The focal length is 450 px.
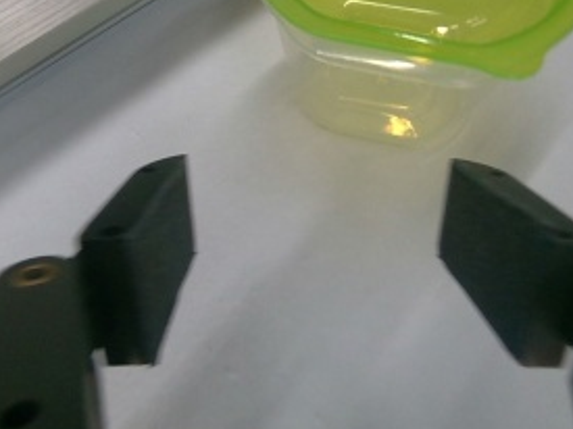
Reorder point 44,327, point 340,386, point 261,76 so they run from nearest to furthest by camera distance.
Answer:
point 44,327 → point 340,386 → point 261,76

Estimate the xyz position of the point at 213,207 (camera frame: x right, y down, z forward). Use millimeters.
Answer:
(-26, -3, 161)

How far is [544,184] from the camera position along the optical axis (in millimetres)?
166

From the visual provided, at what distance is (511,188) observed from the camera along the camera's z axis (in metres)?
0.089

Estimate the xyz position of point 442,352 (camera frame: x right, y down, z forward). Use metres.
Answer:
(0.048, 0.042, 0.138)

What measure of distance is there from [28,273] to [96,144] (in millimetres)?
110

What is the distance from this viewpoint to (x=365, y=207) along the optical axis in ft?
0.529

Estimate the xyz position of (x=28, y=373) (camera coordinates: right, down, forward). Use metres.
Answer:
(-0.032, 0.019, 0.056)

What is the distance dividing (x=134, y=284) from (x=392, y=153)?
4.81 inches

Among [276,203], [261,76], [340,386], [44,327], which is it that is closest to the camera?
[44,327]

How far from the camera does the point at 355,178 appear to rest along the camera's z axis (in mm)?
167

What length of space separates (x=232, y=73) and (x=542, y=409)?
163 millimetres

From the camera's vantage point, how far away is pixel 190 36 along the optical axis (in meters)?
0.200

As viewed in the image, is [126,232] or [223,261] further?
[223,261]

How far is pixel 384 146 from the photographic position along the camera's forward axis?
17.4 cm

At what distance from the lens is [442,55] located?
0.111 meters

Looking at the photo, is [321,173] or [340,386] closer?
[340,386]

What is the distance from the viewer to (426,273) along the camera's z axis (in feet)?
0.492

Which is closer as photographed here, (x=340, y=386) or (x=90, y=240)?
(x=90, y=240)

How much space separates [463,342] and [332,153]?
0.080 meters

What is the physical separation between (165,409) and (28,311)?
0.078 meters

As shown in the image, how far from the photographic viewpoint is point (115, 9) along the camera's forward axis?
0.641 ft
